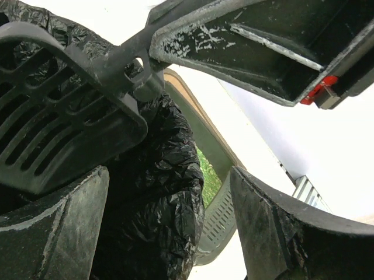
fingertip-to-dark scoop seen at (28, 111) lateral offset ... 8 centimeters to the left
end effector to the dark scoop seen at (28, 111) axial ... 2 centimeters
